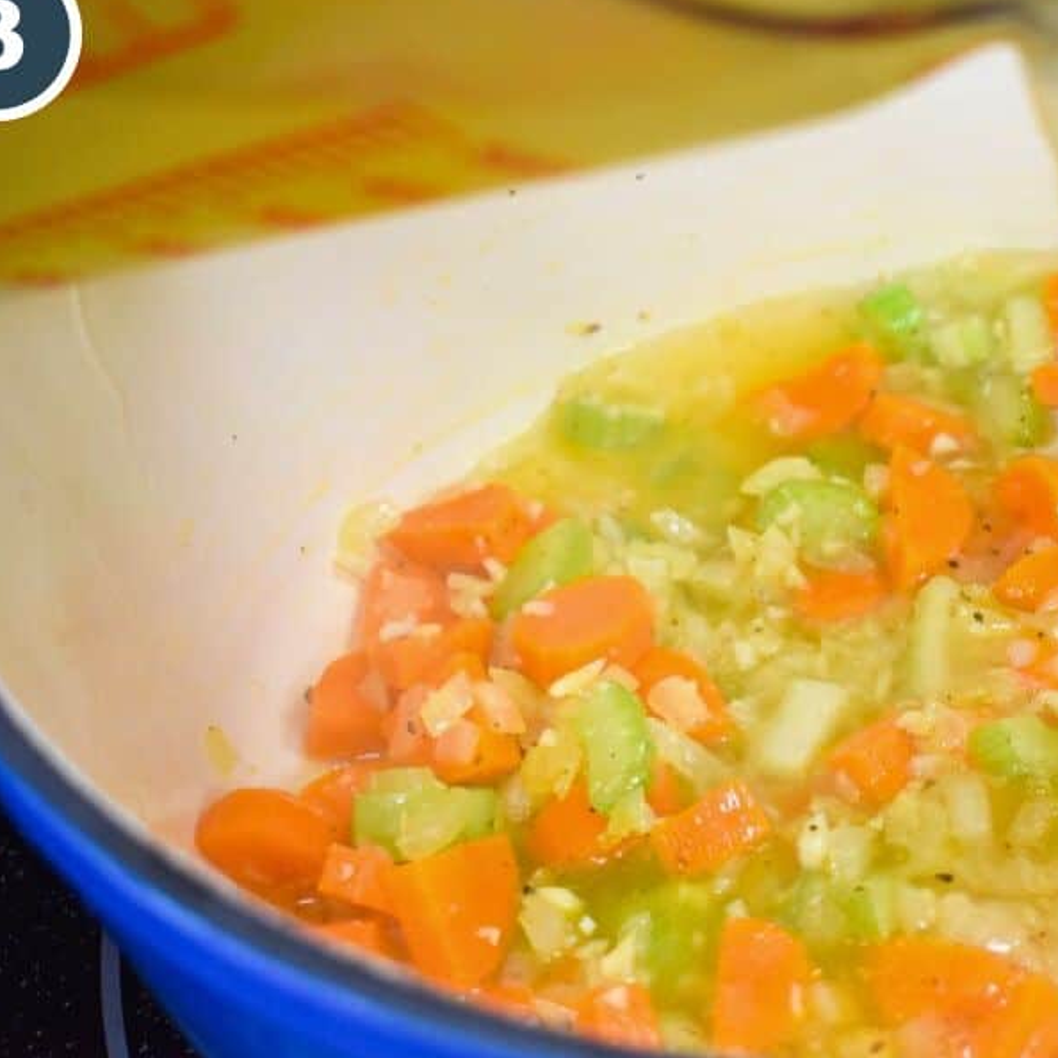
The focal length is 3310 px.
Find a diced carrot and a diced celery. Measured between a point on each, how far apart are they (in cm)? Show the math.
Diced carrot: at (966, 1003), depth ≈ 39.8 cm
Diced celery: at (613, 745), depth ≈ 43.3 cm
Difference across the image ≈ 5.4 cm
Depth difference = 43.3 - 39.8 = 3.5 cm
Distance = √(difference across the image² + depth difference²) = √(5.4² + 3.5²) = 6.4 cm
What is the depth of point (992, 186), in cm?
51.0
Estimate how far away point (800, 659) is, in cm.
45.6
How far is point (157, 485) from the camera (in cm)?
43.6
